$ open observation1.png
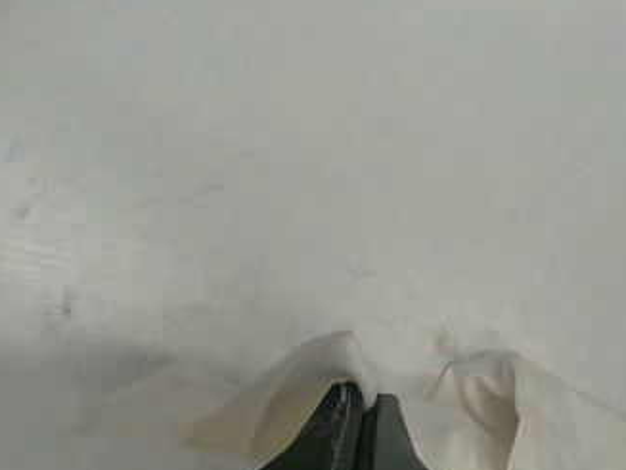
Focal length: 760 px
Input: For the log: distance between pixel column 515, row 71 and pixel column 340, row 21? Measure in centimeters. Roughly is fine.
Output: approx. 11 centimeters
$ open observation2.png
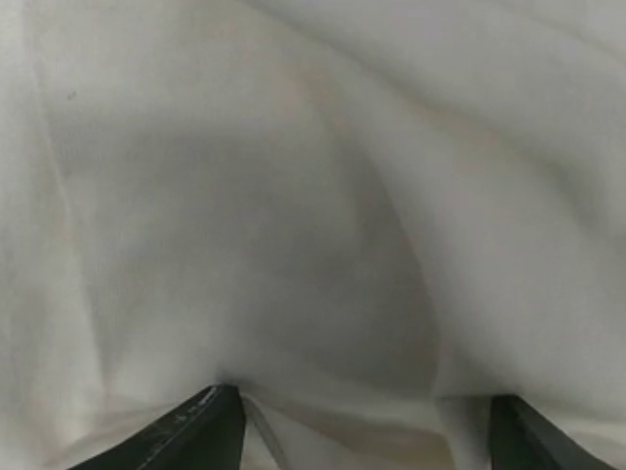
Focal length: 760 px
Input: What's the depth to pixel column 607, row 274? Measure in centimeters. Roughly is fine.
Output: approx. 14 centimeters
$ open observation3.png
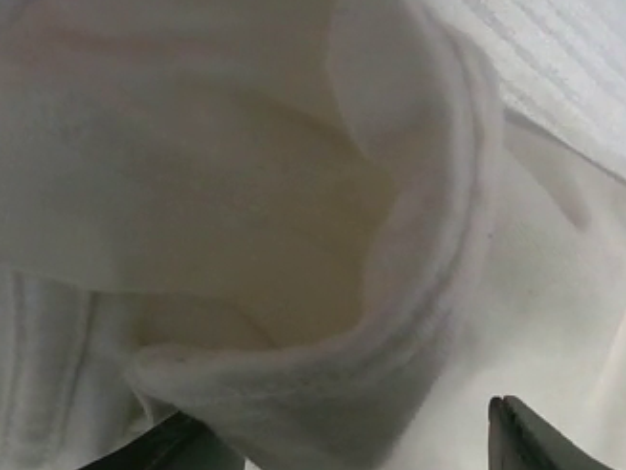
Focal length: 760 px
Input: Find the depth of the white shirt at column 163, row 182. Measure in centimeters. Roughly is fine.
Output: approx. 12 centimeters
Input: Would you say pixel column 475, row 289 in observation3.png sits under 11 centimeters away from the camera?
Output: no
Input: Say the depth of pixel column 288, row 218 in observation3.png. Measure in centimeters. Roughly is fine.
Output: approx. 13 centimeters
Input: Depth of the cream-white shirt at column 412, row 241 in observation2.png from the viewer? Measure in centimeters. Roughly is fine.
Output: approx. 14 centimeters
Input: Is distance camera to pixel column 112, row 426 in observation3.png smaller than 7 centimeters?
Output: no
